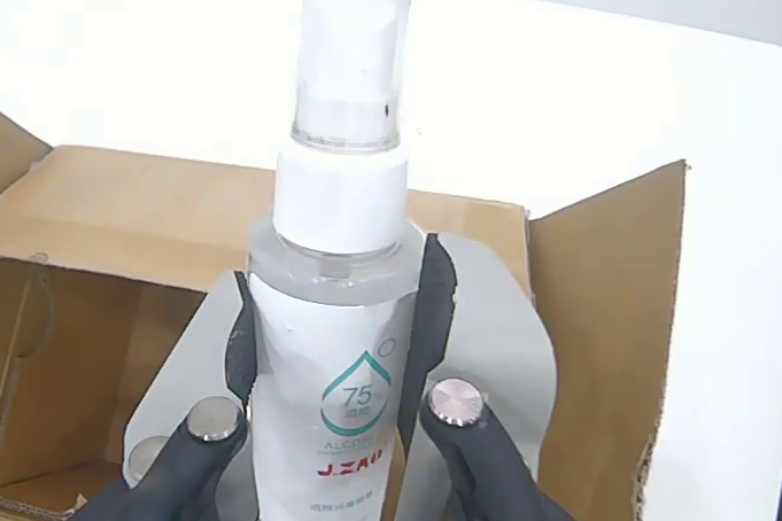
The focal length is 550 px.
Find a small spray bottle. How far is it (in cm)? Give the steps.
Pixel: (338, 253)
Edge pixels: (249, 259), (418, 277)
Size in the image = √((418 − 249)² + (277 − 259)²) = 170 px
Real size ≈ 3.5 cm
Depth = focal length × real size ÷ size in the image = 550 × 3.5 ÷ 170 = 11.3 cm
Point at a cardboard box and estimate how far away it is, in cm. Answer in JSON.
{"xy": [0, 316], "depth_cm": 34.9}
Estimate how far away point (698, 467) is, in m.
0.441
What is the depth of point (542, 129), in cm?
49.5
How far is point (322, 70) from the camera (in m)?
0.094
